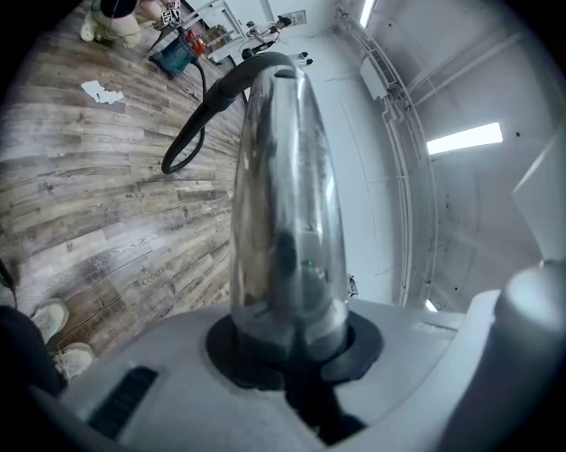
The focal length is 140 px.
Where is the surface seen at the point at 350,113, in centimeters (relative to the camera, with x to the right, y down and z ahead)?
(149.9, -253.6, 237.1)

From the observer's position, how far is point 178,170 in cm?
83.2

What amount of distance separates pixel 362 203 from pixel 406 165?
4.402ft

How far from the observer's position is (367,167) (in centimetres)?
264.3

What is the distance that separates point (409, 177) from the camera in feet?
7.21

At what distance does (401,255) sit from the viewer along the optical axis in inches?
116.26

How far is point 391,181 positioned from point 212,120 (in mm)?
3638

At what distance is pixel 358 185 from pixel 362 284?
2.74 metres

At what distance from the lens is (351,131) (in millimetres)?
2483

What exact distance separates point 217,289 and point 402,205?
3.51 meters

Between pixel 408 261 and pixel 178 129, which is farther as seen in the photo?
pixel 408 261

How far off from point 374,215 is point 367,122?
2183 millimetres

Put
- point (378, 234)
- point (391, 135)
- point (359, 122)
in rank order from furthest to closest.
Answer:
point (378, 234) → point (359, 122) → point (391, 135)

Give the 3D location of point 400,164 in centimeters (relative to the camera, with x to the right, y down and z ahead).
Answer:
(230.2, -121.6, 204.3)

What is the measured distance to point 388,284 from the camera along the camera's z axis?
3.26 metres

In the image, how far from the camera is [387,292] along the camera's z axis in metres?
3.33

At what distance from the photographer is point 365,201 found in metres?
2.84

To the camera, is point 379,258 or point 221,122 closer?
point 221,122

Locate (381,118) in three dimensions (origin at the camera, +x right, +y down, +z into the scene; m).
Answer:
(2.265, -2.498, 2.235)

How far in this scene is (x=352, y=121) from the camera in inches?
94.93

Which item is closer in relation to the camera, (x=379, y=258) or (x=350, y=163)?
(x=350, y=163)

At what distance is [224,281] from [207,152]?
49.02 inches

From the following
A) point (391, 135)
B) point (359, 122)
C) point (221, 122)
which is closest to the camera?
point (221, 122)
